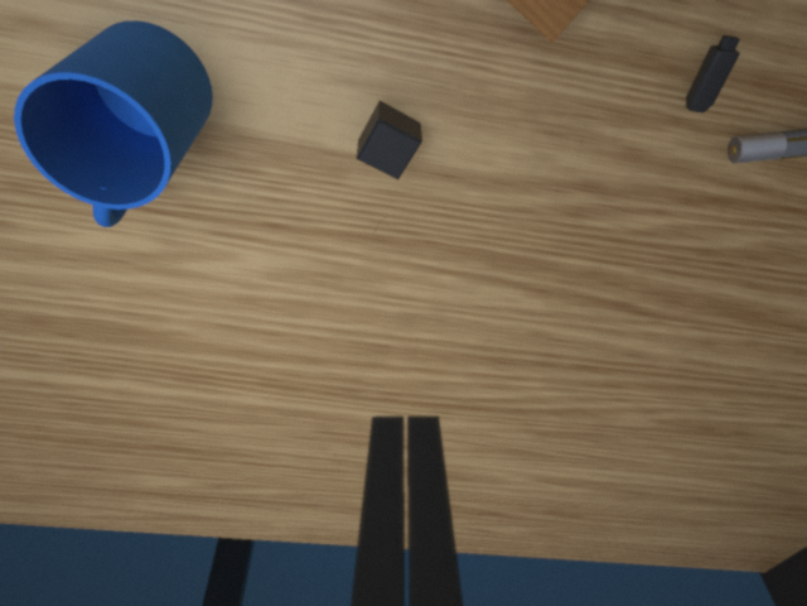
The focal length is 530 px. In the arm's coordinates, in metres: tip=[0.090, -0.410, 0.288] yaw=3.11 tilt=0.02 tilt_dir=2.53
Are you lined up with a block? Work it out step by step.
Block: at (388, 140)
Spot straight below the gripper: (396, 39)
Gap right in the image ≈ -0.005 m
Gap up in the image ≈ -0.050 m
Image right, in the arm's axes = (cos(yaw), sin(yaw)) = (cos(3.11), sin(3.11)) = (-1.000, 0.032)
Image up, in the arm's axes = (-sin(yaw), cos(yaw)) = (-0.032, -1.000)
Move = gap right × image right + gap up × image up = -0.005 × (-1.000, 0.032) + (-0.050) × (-0.032, -1.000) = (0.007, 0.050) m
Target = tip + move = (0.090, -0.410) + (0.007, 0.050) = (0.097, -0.360) m
Distance to move = √(0.007² + 0.050²) = 0.050 m
Lined up (within 0.02 m)? 0.050 ≥ 0.02, so no
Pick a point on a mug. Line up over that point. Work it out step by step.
Mug: at (107, 129)
Spot straight below the gripper: (396, 39)
Gap right in the image ≈ -0.183 m
Gap up in the image ≈ -0.045 m
Image right, in the arm's axes = (cos(yaw), sin(yaw)) = (cos(3.11), sin(3.11)) = (-1.000, 0.032)
Image up, in the arm's axes = (-sin(yaw), cos(yaw)) = (-0.032, -1.000)
Move = gap right × image right + gap up × image up = -0.183 × (-1.000, 0.032) + (-0.045) × (-0.032, -1.000) = (0.184, 0.039) m
Target = tip + move = (0.090, -0.410) + (0.184, 0.039) = (0.274, -0.371) m
Distance to move = √(0.184² + 0.039²) = 0.188 m
Lined up already (within 0.02 m)? 0.188 ≥ 0.02, so no
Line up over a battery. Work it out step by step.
Battery: at (768, 147)
Spot straight below the gripper: (396, 39)
Gap right in the image ≈ 0.247 m
Gap up in the image ≈ -0.063 m
Image right, in the arm's axes = (cos(yaw), sin(yaw)) = (cos(3.11), sin(3.11)) = (-1.000, 0.032)
Image up, in the arm's axes = (-sin(yaw), cos(yaw)) = (-0.032, -1.000)
Move = gap right × image right + gap up × image up = 0.247 × (-1.000, 0.032) + (-0.063) × (-0.032, -1.000) = (-0.245, 0.071) m
Target = tip + move = (0.090, -0.410) + (-0.245, 0.071) = (-0.155, -0.339) m
Distance to move = √((-0.245)² + 0.071²) = 0.255 m
Lined up already (within 0.02 m)? 0.255 ≥ 0.02, so no
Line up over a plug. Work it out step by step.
Plug: at (713, 75)
Spot straight below the gripper: (396, 39)
Gap right in the image ≈ 0.195 m
Gap up in the image ≈ -0.019 m
Image right, in the arm's axes = (cos(yaw), sin(yaw)) = (cos(3.11), sin(3.11)) = (-1.000, 0.032)
Image up, in the arm's axes = (-sin(yaw), cos(yaw)) = (-0.032, -1.000)
Move = gap right × image right + gap up × image up = 0.195 × (-1.000, 0.032) + (-0.019) × (-0.032, -1.000) = (-0.194, 0.025) m
Target = tip + move = (0.090, -0.410) + (-0.194, 0.025) = (-0.104, -0.385) m
Distance to move = √((-0.194)² + 0.025²) = 0.196 m
Lined up already (within 0.02 m)? 0.196 ≥ 0.02, so no
